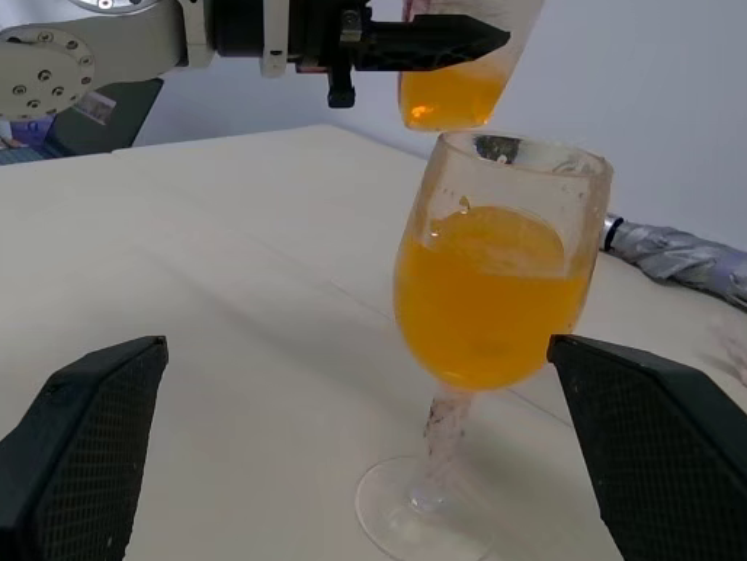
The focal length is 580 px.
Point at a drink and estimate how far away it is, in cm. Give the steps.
Position in the image: (487, 288)
Endpoints: (414, 352), (553, 229)
Apparent size = √((553 − 414)² + (352 − 229)²) = 186 px
Physical size ≈ 6.4 cm
Distance from the camera = focal length × physical size / apparent size = 580 × 6.4 / 186 = 20.0 cm
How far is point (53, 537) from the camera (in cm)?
6.1
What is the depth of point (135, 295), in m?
0.416
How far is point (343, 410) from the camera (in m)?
0.328
